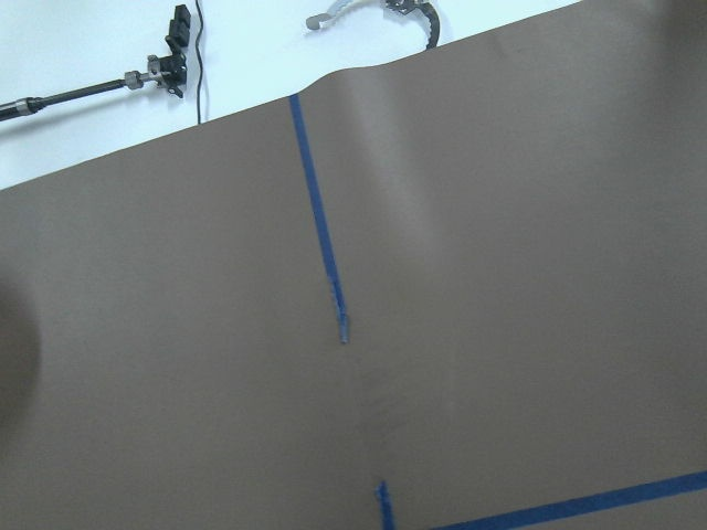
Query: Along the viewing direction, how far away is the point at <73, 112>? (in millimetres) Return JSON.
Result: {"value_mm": 705}
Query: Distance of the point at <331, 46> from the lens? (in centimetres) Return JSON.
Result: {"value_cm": 64.8}
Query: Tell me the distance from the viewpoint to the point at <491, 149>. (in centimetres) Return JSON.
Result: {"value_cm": 43.9}
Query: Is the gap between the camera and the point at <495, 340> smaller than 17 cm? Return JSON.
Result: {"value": false}
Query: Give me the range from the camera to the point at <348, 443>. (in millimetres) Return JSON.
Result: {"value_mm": 384}
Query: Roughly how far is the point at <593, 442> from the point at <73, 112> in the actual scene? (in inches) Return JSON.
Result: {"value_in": 28.9}
